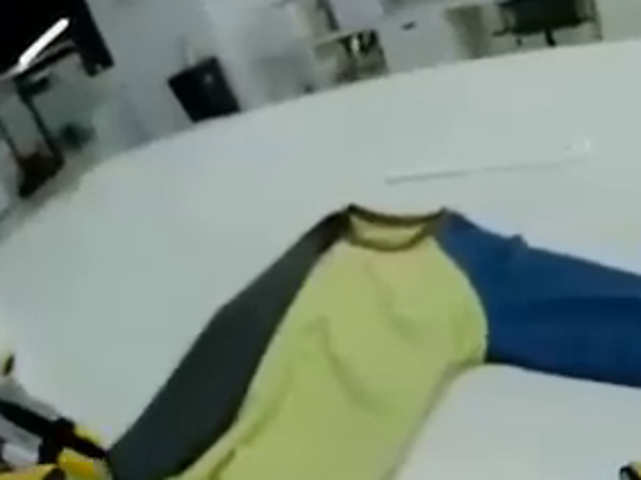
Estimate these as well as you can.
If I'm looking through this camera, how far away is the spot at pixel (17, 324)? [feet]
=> 2.7
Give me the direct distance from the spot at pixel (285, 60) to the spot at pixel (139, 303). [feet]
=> 9.7
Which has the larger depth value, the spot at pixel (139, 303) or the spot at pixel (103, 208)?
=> spot at pixel (103, 208)
